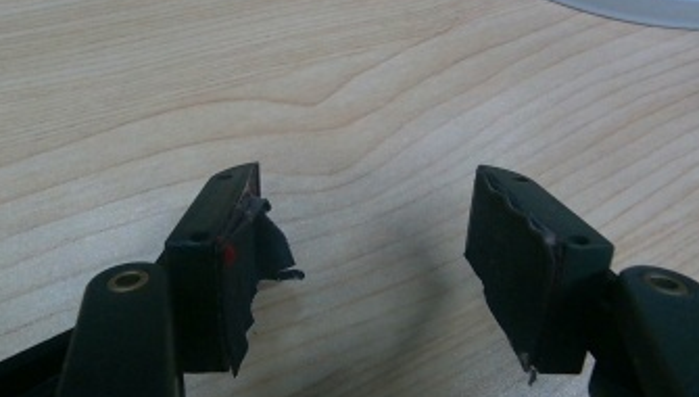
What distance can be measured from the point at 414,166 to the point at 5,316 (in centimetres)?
11.1

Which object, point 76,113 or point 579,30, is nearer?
point 76,113

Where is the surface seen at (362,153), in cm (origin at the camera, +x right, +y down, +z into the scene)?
(0.3, -1.3, 13.2)

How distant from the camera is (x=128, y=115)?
131 millimetres

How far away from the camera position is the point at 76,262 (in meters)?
0.110

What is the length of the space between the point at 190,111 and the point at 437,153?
7.5cm

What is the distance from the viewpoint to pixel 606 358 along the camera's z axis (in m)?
0.070

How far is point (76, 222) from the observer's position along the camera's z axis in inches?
4.52

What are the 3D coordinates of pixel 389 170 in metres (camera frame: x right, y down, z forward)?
(0.011, -0.008, 0.131)

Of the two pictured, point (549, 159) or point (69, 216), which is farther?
point (549, 159)

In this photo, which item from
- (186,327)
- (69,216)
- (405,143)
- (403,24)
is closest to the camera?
(186,327)

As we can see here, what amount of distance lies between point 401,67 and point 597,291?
9.8 centimetres

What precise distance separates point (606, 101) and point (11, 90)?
0.188 m

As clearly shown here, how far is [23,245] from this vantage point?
0.111 meters

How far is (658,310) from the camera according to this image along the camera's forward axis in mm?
63

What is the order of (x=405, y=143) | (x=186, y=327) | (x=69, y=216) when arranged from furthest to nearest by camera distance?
1. (x=405, y=143)
2. (x=69, y=216)
3. (x=186, y=327)

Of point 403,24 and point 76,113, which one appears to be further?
point 403,24

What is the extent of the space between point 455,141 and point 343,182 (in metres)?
0.037

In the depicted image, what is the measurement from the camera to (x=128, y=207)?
0.387ft

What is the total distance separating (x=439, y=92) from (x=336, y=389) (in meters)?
0.093

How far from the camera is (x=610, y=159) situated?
0.140 metres

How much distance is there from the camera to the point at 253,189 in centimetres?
9.1

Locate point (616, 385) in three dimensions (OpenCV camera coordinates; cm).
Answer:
(3.8, 2.7, 6.7)
